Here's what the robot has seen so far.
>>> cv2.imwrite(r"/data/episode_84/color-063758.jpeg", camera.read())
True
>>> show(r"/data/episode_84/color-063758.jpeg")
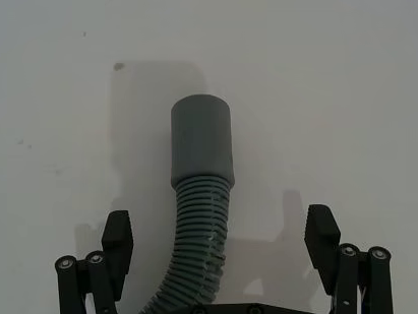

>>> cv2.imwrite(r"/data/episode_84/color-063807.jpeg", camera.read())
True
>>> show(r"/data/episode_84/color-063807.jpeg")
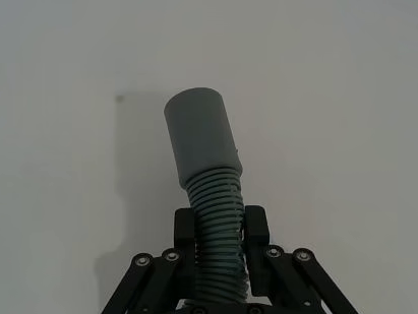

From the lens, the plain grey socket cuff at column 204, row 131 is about 17 cm away.
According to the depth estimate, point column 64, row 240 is 19 cm from the camera.
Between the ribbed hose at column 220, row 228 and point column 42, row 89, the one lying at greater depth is point column 42, row 89.
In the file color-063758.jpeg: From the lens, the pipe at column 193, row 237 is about 16 cm away.
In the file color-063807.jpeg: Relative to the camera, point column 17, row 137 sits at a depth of 20 cm.
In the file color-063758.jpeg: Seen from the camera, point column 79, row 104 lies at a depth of 20 cm.
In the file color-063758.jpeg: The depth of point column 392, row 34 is 23 cm.
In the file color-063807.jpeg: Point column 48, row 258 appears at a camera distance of 18 cm.
